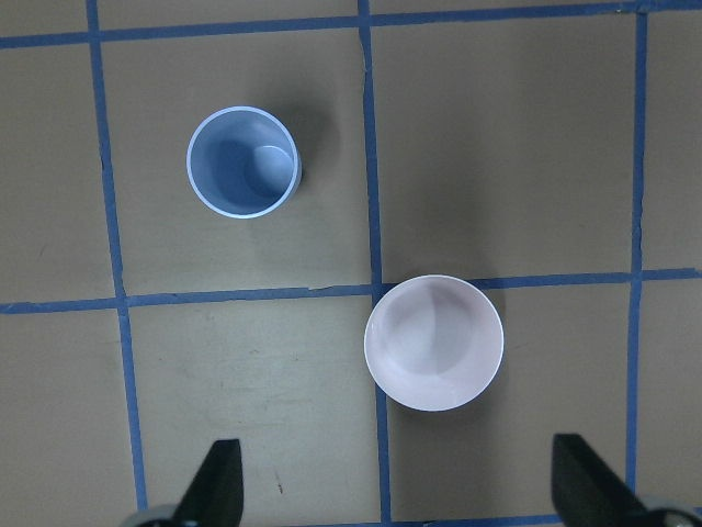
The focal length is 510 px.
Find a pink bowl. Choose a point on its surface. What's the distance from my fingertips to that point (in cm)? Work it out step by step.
Where the fingertips would meet: at (393, 448), depth ≈ 16.0 cm
Pink bowl: at (434, 343), depth ≈ 47.9 cm
Ahead = object depth - fingertip depth = 47.9 - 16.0 = 31.9 cm
Right of the fingertips ≈ 6.4 cm
Down from the fingertips ≈ 1.5 cm
Distance = sqrt(ahead^2 + right^2 + down^2) = sqrt(31.9^2 + 6.4^2 + 1.5^2) = 32.6 cm
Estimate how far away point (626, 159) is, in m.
0.460
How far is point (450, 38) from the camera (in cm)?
44.9
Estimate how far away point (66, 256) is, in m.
0.475
